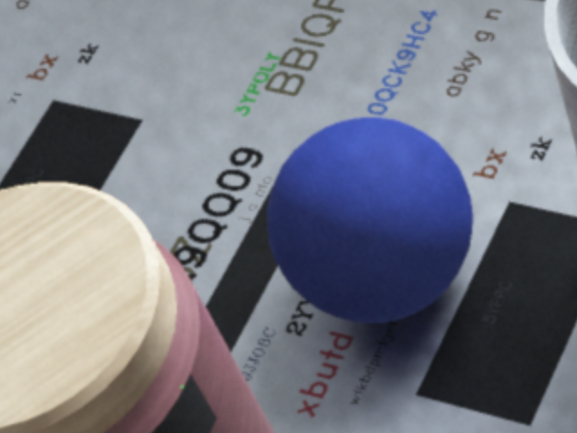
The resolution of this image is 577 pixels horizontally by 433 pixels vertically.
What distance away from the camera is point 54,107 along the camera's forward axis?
662mm

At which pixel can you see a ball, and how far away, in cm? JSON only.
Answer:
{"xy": [370, 221], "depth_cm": 53.4}

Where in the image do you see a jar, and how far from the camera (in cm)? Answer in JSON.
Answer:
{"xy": [76, 414], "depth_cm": 41.2}

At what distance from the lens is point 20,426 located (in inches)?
16.17

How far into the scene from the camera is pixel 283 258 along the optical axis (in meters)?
0.551

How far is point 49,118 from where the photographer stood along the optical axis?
66.0 cm

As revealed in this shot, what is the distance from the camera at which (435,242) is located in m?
0.540

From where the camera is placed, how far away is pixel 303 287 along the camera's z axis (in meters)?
0.551

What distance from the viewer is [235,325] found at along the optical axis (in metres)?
0.590
